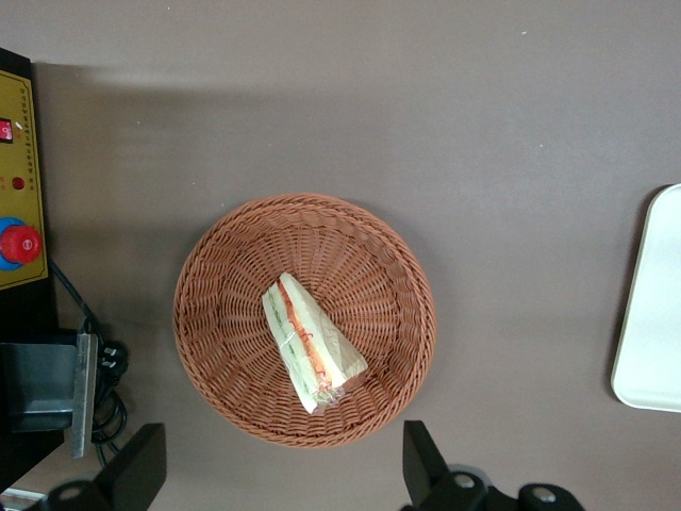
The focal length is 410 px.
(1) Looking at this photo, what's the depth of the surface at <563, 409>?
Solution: 50.4 centimetres.
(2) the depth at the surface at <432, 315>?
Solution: 43.6 centimetres.
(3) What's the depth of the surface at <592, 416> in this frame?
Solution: 50.3 centimetres.
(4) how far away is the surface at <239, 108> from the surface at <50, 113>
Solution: 23.1 centimetres.
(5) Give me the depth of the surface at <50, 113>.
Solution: 48.9 centimetres.
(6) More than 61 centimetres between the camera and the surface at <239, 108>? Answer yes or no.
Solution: No.
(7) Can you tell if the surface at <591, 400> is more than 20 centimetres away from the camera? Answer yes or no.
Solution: Yes.
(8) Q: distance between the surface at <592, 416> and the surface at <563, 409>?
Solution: 3.6 centimetres.
